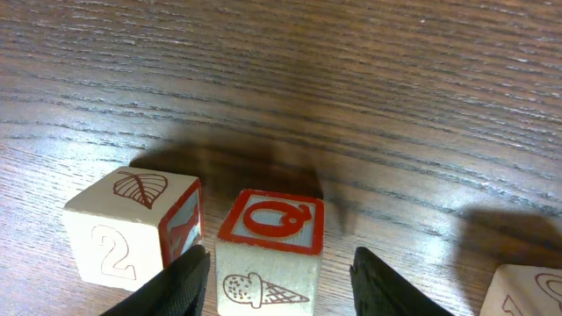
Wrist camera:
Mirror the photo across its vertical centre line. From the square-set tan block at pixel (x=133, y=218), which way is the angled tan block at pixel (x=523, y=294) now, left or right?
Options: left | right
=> left
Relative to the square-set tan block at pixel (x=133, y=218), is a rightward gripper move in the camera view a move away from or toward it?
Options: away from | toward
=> away from
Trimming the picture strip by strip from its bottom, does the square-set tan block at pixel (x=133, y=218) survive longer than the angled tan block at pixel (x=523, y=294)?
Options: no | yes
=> yes
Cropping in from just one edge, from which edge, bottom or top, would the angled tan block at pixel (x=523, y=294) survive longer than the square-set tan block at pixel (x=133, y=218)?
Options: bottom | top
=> top
